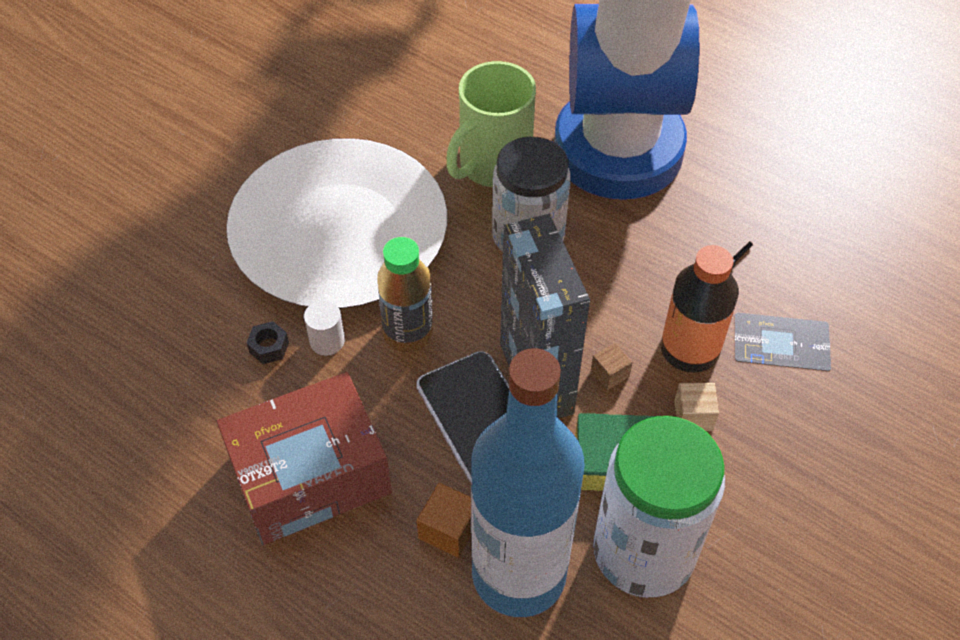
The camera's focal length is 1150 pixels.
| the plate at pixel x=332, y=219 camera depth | 44.6 inches |
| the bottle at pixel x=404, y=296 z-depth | 38.6 inches |
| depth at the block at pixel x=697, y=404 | 38.6 inches |
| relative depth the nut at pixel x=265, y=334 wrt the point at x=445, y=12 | -10.4 inches |
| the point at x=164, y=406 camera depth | 39.9 inches |
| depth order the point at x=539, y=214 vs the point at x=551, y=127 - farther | the point at x=551, y=127 |
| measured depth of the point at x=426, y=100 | 48.6 inches |
